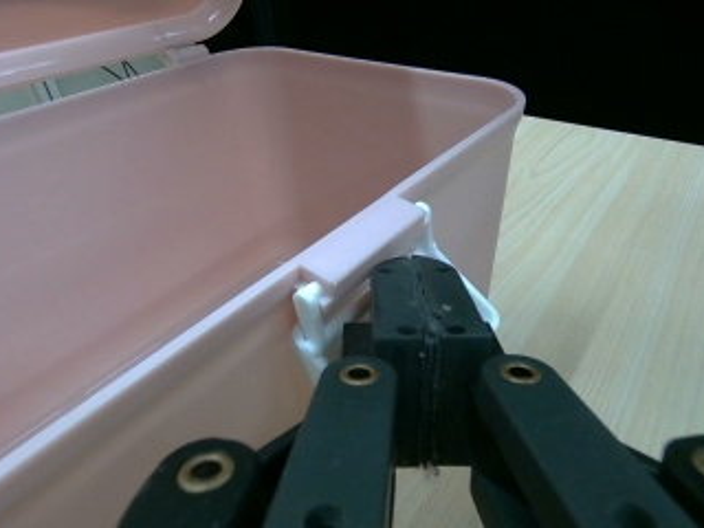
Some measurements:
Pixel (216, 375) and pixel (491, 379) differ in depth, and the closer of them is pixel (491, 379).
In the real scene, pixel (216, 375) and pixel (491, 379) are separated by 4.9 centimetres, point to point.
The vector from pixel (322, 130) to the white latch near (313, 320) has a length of 17.6 centimetres.
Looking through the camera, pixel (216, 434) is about 9.5 centimetres away.
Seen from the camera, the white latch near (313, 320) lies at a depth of 9.2 centimetres.
